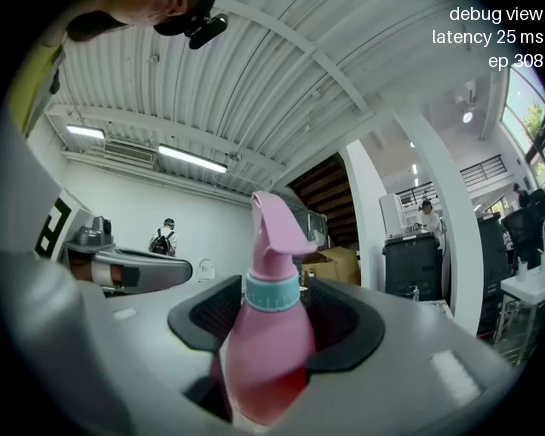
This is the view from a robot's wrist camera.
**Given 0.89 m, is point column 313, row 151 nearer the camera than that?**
no

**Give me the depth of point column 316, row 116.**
approximately 1.44 m

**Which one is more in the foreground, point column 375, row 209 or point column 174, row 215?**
point column 375, row 209

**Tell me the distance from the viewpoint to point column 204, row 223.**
approximately 2.88 m

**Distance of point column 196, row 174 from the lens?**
approximately 2.78 m

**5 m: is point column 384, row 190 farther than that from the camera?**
no

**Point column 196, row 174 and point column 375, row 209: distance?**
approximately 3.73 m

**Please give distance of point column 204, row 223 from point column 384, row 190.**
approximately 4.80 m

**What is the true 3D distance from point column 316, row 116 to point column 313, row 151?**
approximately 0.50 m

